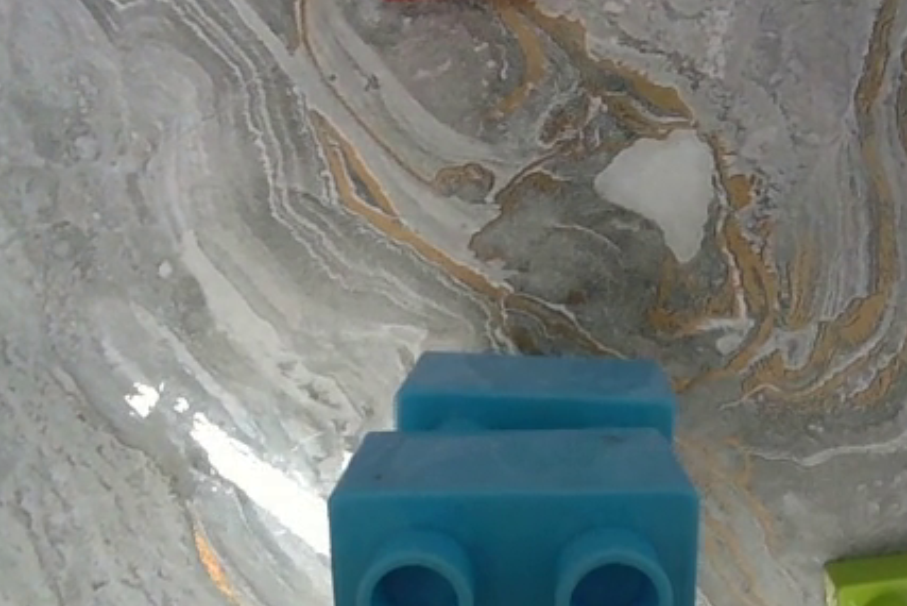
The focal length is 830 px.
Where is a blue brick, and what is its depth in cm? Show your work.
Pixel: (455, 390)
Edges: (400, 391), (674, 397)
Size in pixels = √((674 - 400)² + (397 - 391)²) = 274 px
Actual size ≈ 3.1 cm
Distance = focal length · actual size / size in pixels = 830 · 3.1 / 274 = 9.4 cm
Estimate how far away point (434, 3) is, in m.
0.134
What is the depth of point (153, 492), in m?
0.162
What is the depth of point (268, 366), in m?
0.153
